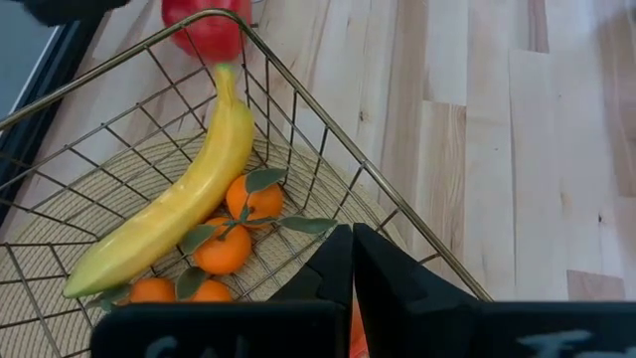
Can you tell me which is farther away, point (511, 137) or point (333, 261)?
point (511, 137)
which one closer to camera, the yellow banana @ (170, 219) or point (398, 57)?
the yellow banana @ (170, 219)
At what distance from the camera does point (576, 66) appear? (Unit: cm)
33.5 cm
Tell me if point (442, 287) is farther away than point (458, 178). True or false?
false
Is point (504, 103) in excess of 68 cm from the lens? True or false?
false
